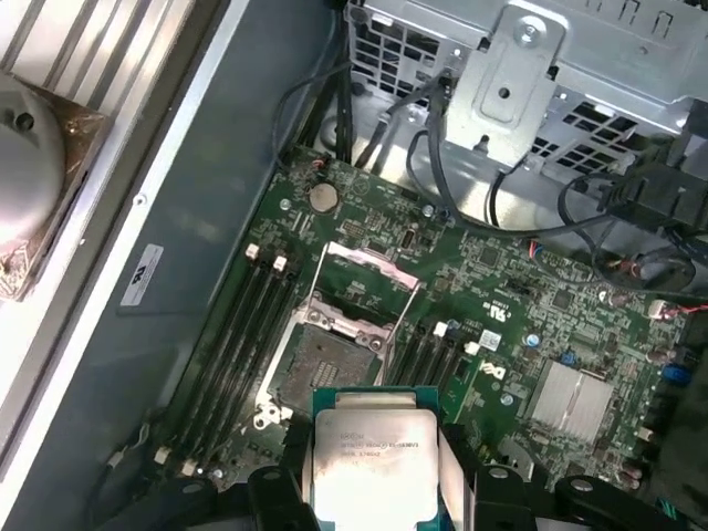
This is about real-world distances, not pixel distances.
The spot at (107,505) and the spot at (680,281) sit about 40.0 centimetres from each other.
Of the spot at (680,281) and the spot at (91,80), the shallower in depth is the spot at (680,281).
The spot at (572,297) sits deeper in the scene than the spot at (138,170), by 14.1 centimetres.
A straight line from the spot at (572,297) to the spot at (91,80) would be 40.1 centimetres long.
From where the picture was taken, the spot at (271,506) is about 9.5 centimetres away.
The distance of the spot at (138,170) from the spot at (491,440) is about 26.8 centimetres.
